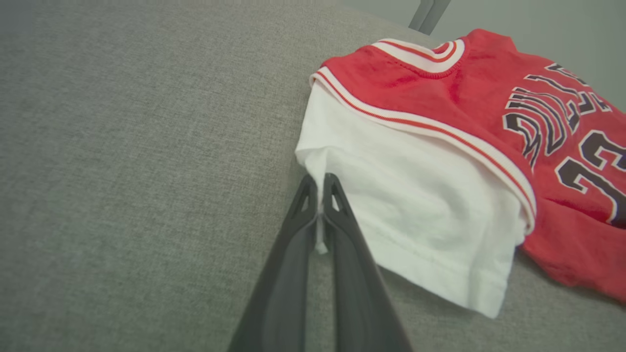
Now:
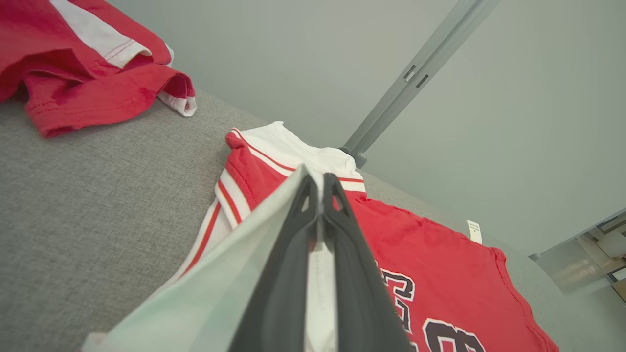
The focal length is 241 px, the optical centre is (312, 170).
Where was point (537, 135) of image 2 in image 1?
out of view
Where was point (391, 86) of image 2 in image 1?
out of view
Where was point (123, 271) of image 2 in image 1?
[266, 39]
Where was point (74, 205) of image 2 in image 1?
[228, 13]
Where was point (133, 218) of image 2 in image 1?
[261, 21]
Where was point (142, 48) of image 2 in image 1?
out of view
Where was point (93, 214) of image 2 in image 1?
[240, 18]
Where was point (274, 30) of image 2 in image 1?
out of view
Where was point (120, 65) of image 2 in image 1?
out of view
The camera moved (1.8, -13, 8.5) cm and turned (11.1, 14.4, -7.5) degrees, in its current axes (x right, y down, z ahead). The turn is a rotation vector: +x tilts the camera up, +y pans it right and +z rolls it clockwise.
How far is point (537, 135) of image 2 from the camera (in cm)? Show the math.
Match in image 1: out of view, so can't triangulate
Depth by eye ≈ 58.3 cm
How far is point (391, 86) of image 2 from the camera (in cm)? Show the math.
Match in image 1: out of view, so can't triangulate
Depth by eye ≈ 50.7 cm
